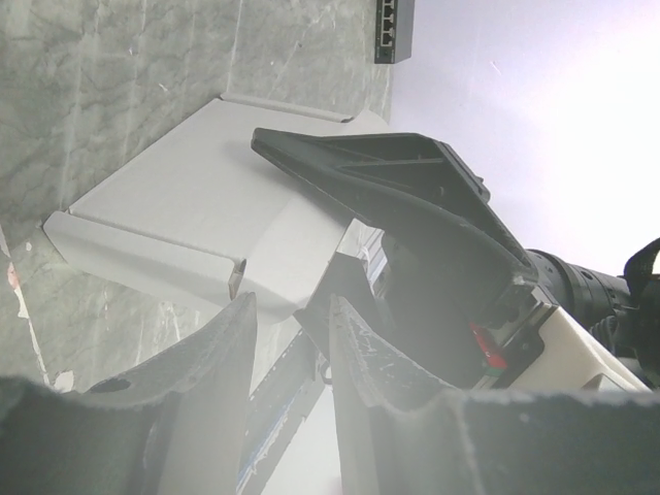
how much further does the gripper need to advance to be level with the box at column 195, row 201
It's 4.7cm.
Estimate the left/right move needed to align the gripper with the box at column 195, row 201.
About 4.1cm to the left, I think.
